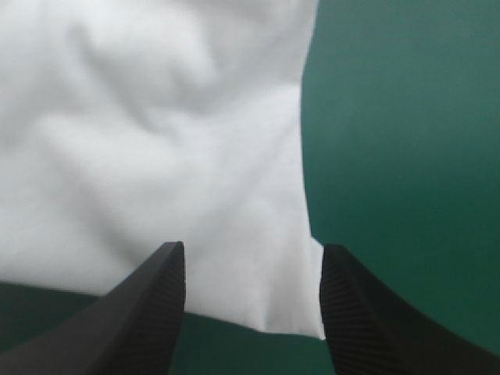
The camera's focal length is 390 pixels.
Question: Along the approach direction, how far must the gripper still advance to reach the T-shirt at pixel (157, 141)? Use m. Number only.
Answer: 0.025

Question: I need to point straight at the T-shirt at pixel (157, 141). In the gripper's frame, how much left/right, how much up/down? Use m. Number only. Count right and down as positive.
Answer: [-0.033, -0.035]

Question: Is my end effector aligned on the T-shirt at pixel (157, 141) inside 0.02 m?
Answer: No.

